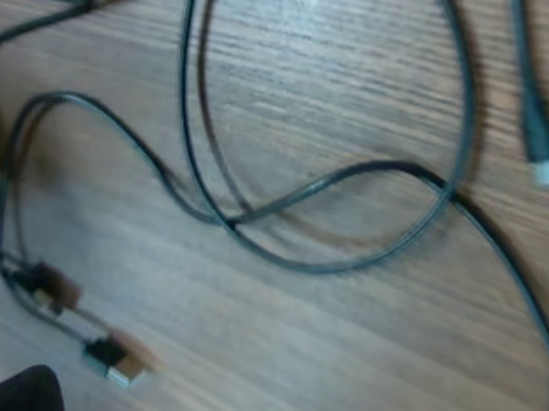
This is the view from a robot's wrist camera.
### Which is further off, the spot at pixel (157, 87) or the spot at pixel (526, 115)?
the spot at pixel (157, 87)

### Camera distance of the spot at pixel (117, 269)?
268mm

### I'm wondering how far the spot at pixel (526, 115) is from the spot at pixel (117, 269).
189mm

